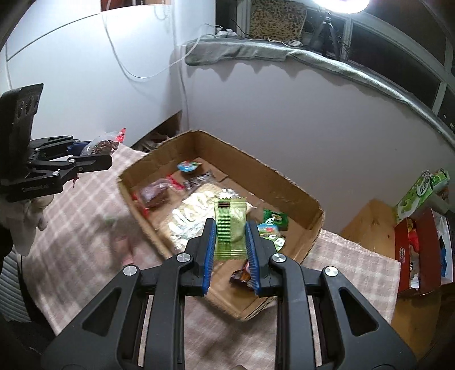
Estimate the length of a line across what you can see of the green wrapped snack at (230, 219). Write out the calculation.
Actual size ~ 4.6 cm
Endpoints: (230, 197), (230, 259)
Size in pixels = 259 - 197 = 62 px
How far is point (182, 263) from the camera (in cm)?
7.2
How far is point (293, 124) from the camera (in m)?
0.569
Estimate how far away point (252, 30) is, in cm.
83.7
